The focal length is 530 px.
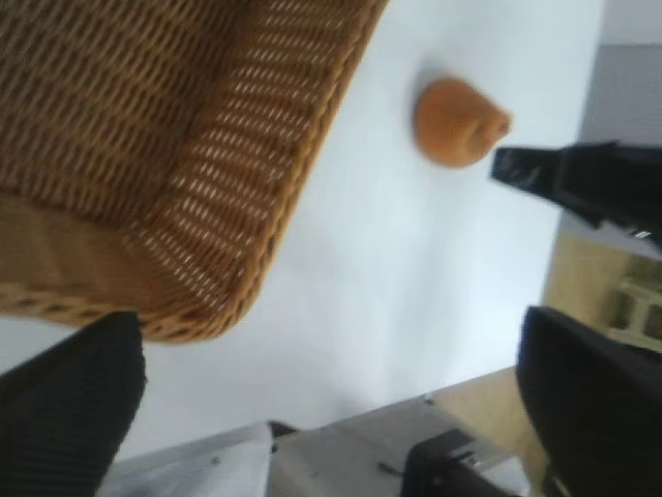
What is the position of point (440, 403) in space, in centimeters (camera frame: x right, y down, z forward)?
(12.3, 20.3, 64.5)

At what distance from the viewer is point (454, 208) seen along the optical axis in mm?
564

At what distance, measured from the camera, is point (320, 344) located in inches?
18.91

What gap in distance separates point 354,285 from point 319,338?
0.057m

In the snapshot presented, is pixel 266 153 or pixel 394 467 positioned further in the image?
pixel 394 467

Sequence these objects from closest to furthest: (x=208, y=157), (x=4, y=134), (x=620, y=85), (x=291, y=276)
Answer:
(x=4, y=134) < (x=208, y=157) < (x=291, y=276) < (x=620, y=85)

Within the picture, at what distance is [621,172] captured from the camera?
206 millimetres

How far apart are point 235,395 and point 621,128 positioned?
1402 mm

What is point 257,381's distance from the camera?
441 mm

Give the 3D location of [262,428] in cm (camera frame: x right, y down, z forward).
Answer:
(-6.5, 16.6, 46.0)

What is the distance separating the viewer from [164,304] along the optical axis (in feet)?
0.830

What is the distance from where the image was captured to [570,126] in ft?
2.267

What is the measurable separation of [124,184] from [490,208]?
427 millimetres

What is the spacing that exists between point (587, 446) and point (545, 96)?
23.76 inches

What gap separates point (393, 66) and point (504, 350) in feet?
1.452

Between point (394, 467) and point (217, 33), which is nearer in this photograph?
point (217, 33)

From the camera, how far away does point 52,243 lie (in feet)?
0.827

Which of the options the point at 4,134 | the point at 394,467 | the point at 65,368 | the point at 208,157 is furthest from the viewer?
the point at 394,467

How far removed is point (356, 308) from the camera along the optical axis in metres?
0.500

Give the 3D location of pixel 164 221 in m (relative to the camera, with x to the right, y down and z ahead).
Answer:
(-0.101, -0.008, 0.315)

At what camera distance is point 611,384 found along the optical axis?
0.089m

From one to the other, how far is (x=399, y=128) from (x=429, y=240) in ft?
0.427

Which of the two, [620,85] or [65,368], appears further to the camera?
[620,85]
